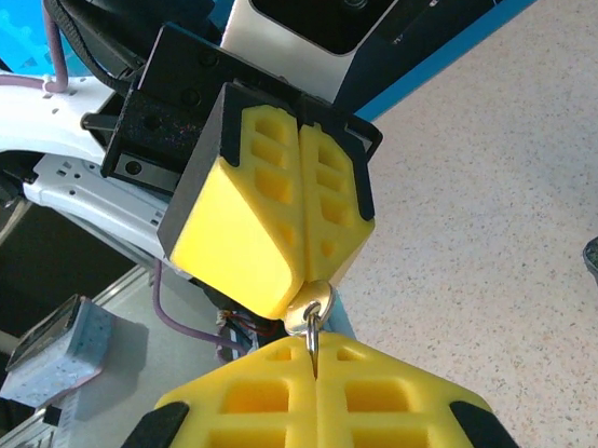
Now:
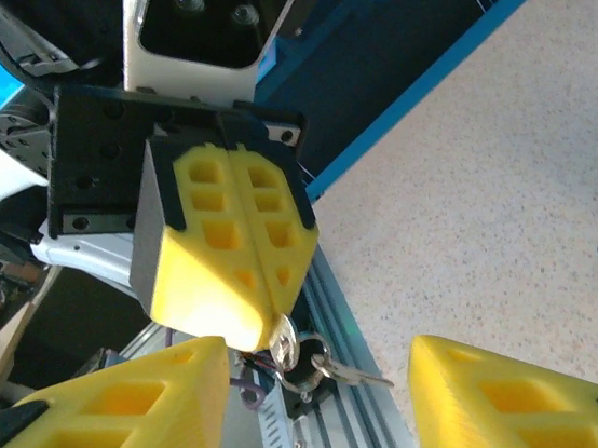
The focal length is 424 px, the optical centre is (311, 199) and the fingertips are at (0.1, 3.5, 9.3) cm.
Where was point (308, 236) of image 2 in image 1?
[363, 226]
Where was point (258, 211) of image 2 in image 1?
[316, 182]
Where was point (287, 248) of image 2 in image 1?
[338, 226]
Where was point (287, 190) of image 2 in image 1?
[352, 178]
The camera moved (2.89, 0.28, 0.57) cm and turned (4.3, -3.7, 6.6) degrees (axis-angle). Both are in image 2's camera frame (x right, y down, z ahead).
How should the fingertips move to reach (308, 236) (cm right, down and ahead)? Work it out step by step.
Match in image 1: (363, 226)
Lens distortion: small
With the camera's turn undone = (363, 226) rotated by (-4.3, 3.7, -6.6) degrees = (396, 251)
Disparity in x = 396 - 308 = 88 px
Pixels from centre = 396 - 311 = 85 px
Depth = (focal length * move right - pixels from centre * move ahead) / disparity = (424 * 2.89 - 85 * 0.57) / 88 = (1225.36 - 48.45) / 88 = 1176.91 / 88 = 13.4 cm
Right of the camera = (x - centre x) * depth / focal length = (308 - 311) * 13.4 / 424 = -0.1 cm
Down from the camera = (y - centre y) * depth / focal length = (236 - 199) * 13.4 / 424 = 1.2 cm
From the fingertips = (right, down, depth) - fingertips = (-0.1, 1.2, 13.4) - (0.1, 3.5, 9.3) = (-0.2, -2.3, 4.1) cm
Between the fingers? no
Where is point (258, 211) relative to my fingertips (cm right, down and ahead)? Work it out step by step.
Match in image 1: (316, 182)
Lens distortion: small
With the camera's turn undone = (316, 182) rotated by (-4.3, 3.7, -6.6) degrees = (343, 212)
Disparity in x = 343 - 258 = 85 px
Pixels from centre = 343 - 311 = 32 px
Depth = (focal length * move right - pixels from centre * move ahead) / disparity = (424 * 2.89 - 32 * 0.57) / 85 = (1225.36 - 18.24) / 85 = 1207.12 / 85 = 14.2 cm
Right of the camera = (x - centre x) * depth / focal length = (258 - 311) * 14.2 / 424 = -1.8 cm
Down from the camera = (y - centre y) * depth / focal length = (211 - 199) * 14.2 / 424 = 0.4 cm
From the fingertips = (right, down, depth) - fingertips = (-1.8, 0.4, 14.2) - (0.1, 3.5, 9.3) = (-1.9, -3.1, 4.9) cm
Between the fingers? no
